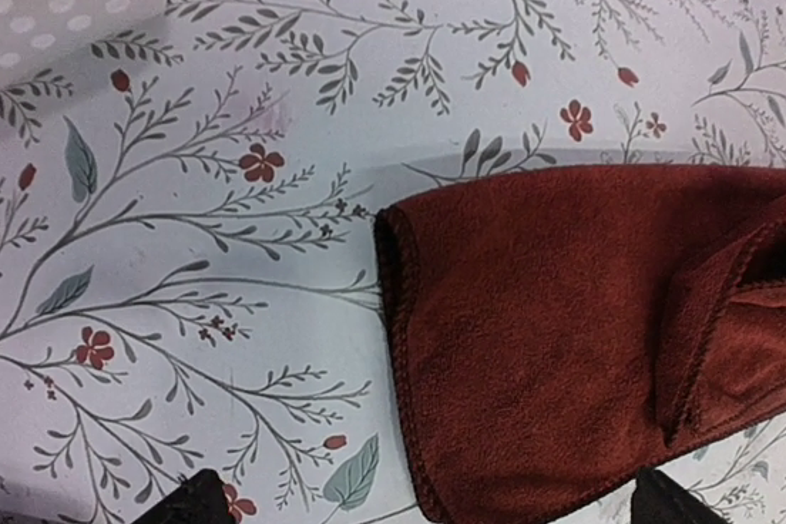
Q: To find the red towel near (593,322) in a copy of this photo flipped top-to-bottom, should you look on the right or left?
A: Right.
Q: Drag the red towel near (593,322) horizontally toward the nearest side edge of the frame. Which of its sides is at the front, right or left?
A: Right.
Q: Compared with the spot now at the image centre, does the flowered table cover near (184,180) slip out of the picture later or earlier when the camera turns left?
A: Later.
